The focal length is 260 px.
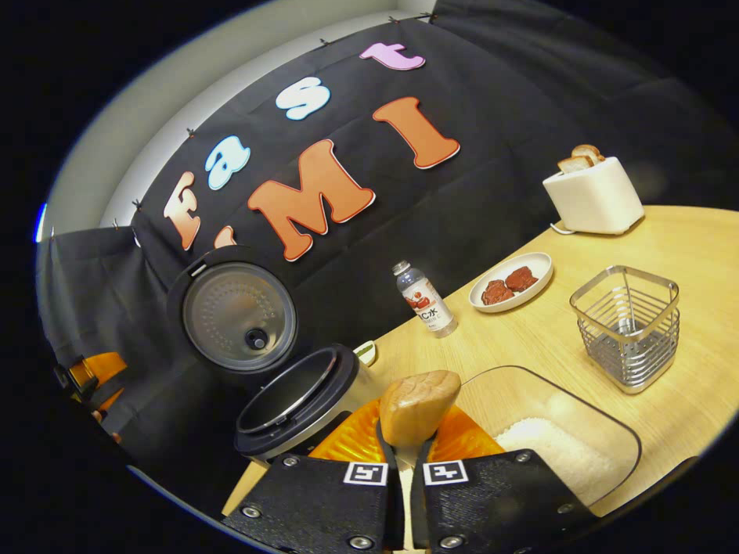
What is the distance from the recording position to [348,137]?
661 millimetres

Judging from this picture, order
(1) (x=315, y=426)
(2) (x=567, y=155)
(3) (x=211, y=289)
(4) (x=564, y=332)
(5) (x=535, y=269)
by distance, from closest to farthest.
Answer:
(1) (x=315, y=426)
(4) (x=564, y=332)
(3) (x=211, y=289)
(5) (x=535, y=269)
(2) (x=567, y=155)

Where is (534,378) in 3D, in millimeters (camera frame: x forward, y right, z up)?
(233, 196, -141)

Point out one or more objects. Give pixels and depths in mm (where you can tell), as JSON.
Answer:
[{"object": "rice container", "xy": [564, 442]}, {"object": "chopstick holder", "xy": [627, 328]}, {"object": "wooden spoon", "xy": [416, 404], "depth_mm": 83}]

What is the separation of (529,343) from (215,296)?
0.492m

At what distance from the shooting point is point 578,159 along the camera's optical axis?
31.8cm

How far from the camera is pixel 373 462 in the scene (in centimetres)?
7.0

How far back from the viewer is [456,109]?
59.1cm

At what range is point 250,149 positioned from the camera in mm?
712

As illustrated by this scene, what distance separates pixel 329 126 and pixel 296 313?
0.661 metres

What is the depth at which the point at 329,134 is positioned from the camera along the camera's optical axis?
2.184ft

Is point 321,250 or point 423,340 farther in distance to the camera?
point 321,250

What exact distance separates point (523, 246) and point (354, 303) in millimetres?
575

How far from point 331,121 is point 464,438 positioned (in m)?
0.879

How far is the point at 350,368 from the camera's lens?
237 mm

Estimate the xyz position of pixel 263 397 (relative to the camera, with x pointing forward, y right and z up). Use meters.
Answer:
(0.326, -0.173, -0.209)

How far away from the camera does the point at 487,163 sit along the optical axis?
0.624 meters
